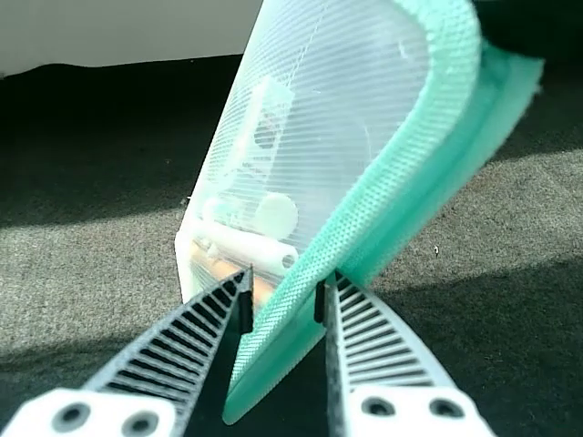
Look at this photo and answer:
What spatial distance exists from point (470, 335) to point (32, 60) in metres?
0.383

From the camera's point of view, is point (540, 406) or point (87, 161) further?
point (87, 161)

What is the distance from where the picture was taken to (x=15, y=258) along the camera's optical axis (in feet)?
1.033

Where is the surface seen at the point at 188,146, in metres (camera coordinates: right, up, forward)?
(-0.103, 0.078, 0.393)

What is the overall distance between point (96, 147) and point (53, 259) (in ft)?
0.427

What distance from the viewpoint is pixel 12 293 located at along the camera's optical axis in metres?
0.295

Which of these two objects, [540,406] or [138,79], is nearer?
[540,406]

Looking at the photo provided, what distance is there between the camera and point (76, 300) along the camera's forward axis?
0.948ft

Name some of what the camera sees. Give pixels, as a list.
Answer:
- stationery (245, 243)
- pouch (309, 147)

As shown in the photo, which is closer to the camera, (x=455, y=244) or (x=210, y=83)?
(x=455, y=244)

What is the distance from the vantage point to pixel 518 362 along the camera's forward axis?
250 millimetres

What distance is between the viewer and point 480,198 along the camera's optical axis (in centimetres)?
33.6

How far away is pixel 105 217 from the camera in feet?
1.113

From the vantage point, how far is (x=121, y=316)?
28.0 centimetres

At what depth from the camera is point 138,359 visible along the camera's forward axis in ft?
0.286

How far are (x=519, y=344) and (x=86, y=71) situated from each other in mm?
461

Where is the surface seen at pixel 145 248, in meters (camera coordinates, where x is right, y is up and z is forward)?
(-0.116, -0.016, 0.317)

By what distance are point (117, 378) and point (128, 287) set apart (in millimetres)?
228
